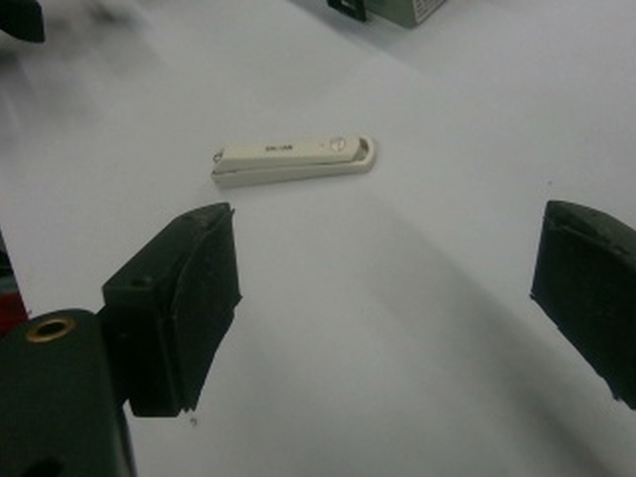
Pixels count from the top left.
In camera coordinates, the clipper at (295, 161) has a depth of 0.18 meters.
The Euclidean distance from the surface at (122, 275) to the clipper at (295, 161) measures 0.11 meters.
A string stretched from the surface at (247, 267) to the surface at (183, 124) would measure 0.10 meters.
